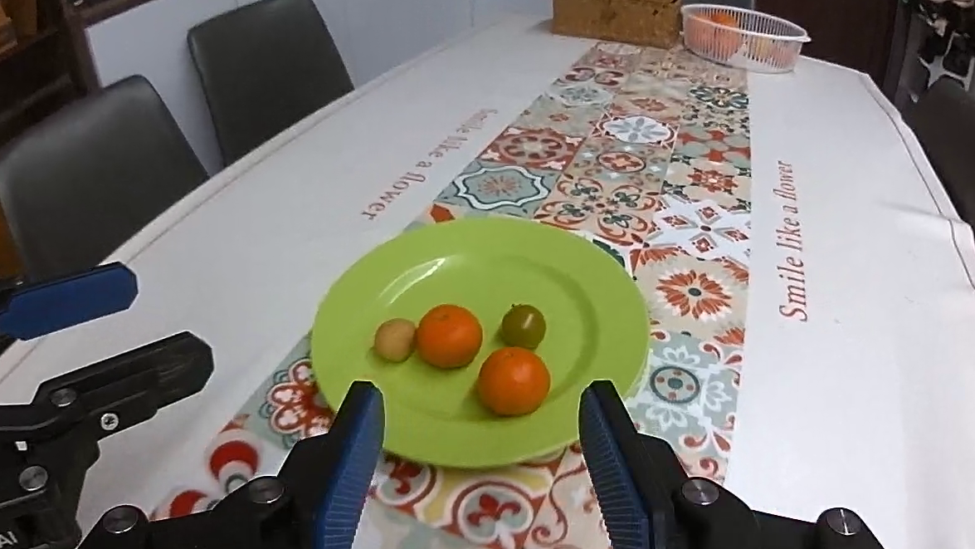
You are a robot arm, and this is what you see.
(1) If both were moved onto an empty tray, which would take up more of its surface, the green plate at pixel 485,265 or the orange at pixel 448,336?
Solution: the green plate
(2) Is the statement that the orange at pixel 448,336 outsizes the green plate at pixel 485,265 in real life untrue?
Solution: yes
